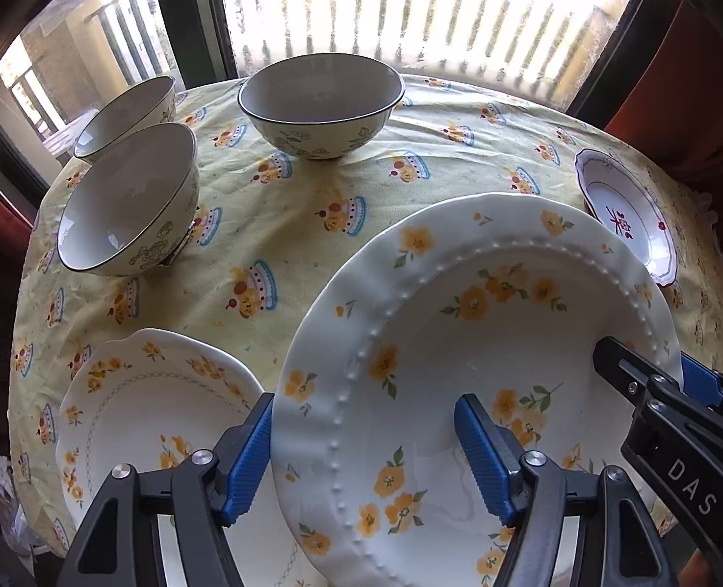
**What is the depth separation between the spot at (x=396, y=364) and the spot at (x=225, y=239), the farther of the two? (in centimeters) Roughly is fine. Number only.**
10

**What is the depth separation between the spot at (x=249, y=463) and the spot at (x=606, y=239), the farther of the two? (in centimeters) Roughly is fine. Number only.**
3

**What is the depth separation between the spot at (x=606, y=412) and the spot at (x=325, y=126), the farther of the two? (in centimeters) Roughly is fine. Number only.**
6

**how far is it the spot at (x=396, y=364) to the spot at (x=606, y=239)
(in centimeters) Roughly is fine. Number only.**
12

